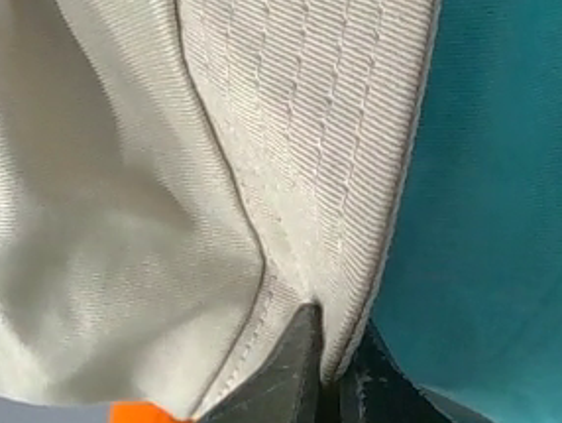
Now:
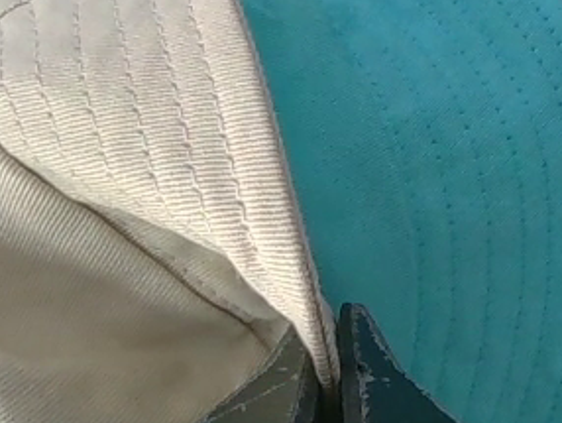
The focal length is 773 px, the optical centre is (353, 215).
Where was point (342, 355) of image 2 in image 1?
on the gripper
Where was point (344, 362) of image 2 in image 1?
on the gripper
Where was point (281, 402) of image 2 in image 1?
on the gripper
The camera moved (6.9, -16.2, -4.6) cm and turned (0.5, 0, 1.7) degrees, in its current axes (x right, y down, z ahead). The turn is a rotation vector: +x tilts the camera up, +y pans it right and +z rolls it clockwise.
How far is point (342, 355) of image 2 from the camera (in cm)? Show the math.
Match in image 1: it moves with the camera, so can't triangulate
Estimated depth ~ 11.5 cm
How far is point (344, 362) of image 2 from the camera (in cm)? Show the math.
Match in image 1: it moves with the camera, so can't triangulate
Estimated depth ~ 11.1 cm
